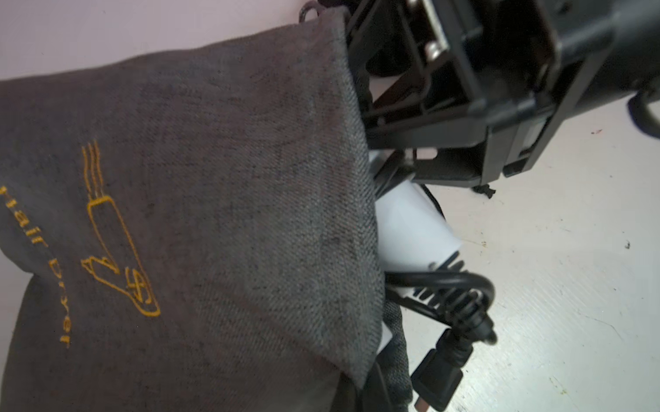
Query: Could you estimate how far the point at 352,96 is from the camera? Tell me briefly.
Result: The depth of the point at 352,96 is 92 mm.
Query: Can you tell how far the glossy white hair dryer seen at 413,225 is from the camera? Use a full sentence.
Result: From the viewpoint of this photo, the glossy white hair dryer seen at 413,225 is 104 mm away.
Query: Depth reading at the flat black plug seen at 438,381? Use a full sentence.
Result: The flat black plug seen at 438,381 appears at a camera distance of 119 mm.
